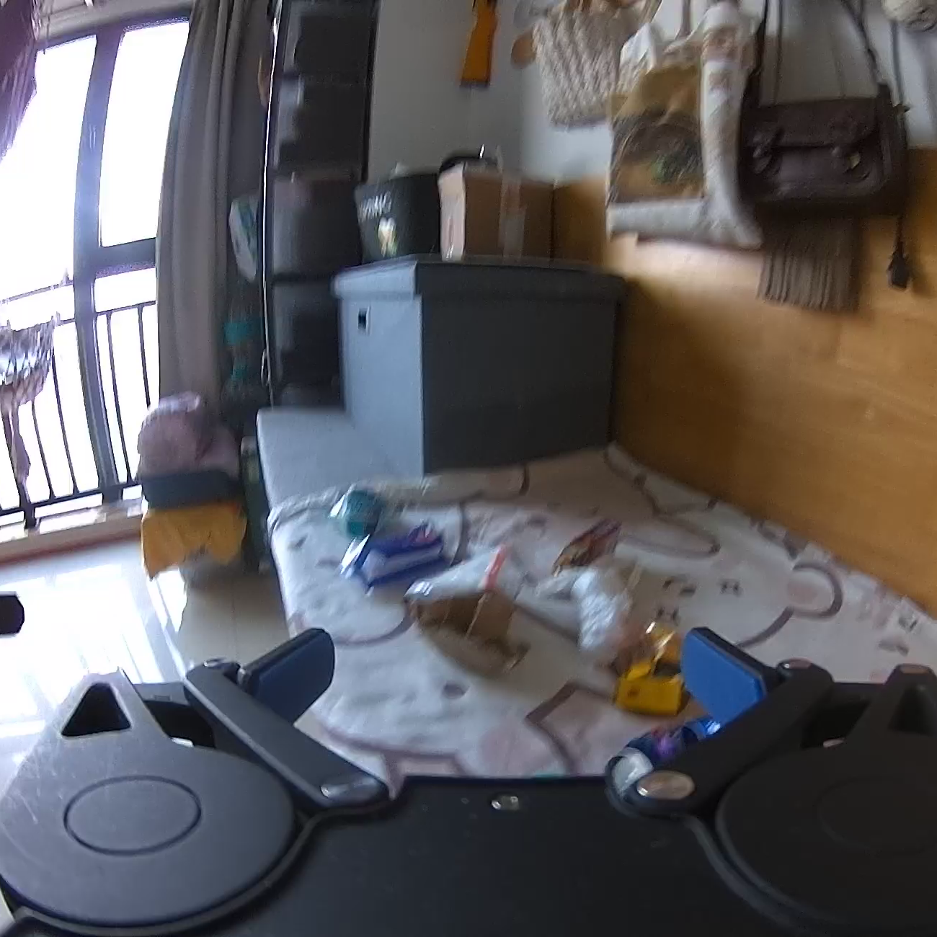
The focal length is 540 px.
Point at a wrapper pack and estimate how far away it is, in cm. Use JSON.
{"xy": [404, 552], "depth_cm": 57.8}
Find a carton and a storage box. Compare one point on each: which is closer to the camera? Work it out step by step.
Carton: at (649, 689), depth ≈ 40.1 cm
Storage box: at (480, 361), depth ≈ 78.5 cm
Depths: 40.1 < 78.5
Answer: carton
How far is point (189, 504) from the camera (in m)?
1.381
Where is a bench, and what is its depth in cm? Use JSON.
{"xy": [754, 577], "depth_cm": 59.7}
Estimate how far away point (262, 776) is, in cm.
5.4
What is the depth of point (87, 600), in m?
1.359
